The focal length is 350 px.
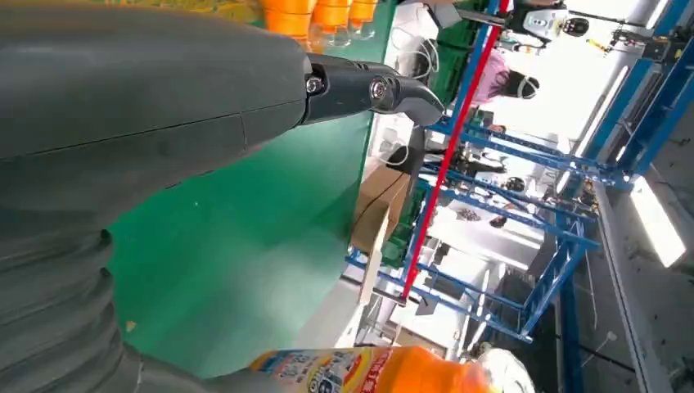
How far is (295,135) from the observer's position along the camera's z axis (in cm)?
61.7

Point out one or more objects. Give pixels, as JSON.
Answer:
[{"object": "held bottle", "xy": [368, 372]}]

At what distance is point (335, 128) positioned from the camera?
76.0 cm
